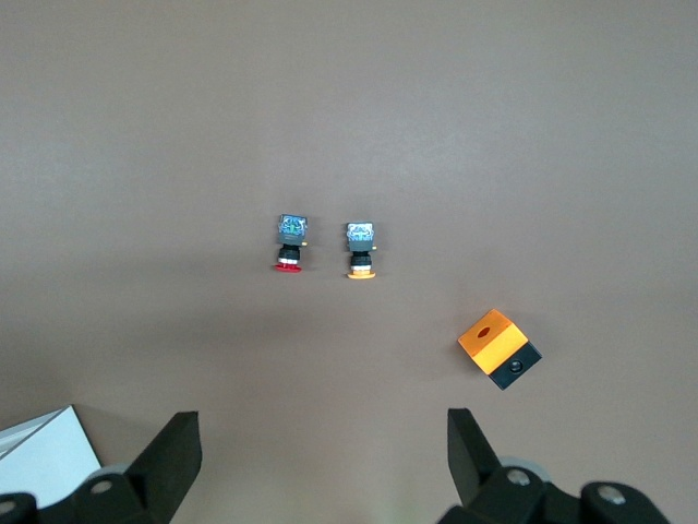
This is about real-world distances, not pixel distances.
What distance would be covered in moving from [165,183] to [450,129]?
0.399m

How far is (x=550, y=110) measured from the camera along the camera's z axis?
56.9 cm

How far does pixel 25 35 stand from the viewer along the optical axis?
0.545 meters

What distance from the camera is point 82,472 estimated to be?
23.69 inches

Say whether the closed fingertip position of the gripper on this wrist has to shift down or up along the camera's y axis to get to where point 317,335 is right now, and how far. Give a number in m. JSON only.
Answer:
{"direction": "down", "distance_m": 0.045}

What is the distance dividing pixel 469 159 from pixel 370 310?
252 millimetres

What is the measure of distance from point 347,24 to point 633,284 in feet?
1.781

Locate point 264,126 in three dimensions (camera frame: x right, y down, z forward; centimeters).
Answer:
(-11.8, -18.6, 56.9)

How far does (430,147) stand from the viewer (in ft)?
1.889

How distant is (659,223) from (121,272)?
2.528ft

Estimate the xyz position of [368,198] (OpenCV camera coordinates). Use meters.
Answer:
(0.023, -0.091, 0.587)

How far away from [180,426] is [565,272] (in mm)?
593

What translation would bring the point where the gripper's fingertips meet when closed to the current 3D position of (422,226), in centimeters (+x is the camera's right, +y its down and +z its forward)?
(11.0, -11.2, 43.0)

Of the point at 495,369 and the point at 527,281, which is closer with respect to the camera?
the point at 495,369

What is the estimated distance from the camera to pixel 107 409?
63.2cm

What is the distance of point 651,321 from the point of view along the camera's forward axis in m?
0.621

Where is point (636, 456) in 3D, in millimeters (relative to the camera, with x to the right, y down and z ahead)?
(449, 304, 659)

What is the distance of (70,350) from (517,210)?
0.680 m

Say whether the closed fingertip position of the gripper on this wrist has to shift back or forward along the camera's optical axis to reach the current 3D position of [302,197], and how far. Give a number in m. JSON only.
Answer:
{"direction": "forward", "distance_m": 0.422}

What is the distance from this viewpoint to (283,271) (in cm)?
60.0

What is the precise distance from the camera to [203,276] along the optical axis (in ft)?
1.977

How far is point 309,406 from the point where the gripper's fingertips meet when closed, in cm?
50.2

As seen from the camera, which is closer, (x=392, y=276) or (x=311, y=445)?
(x=392, y=276)

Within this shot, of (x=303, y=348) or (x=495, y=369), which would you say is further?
(x=303, y=348)

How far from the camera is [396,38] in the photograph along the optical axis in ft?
1.807
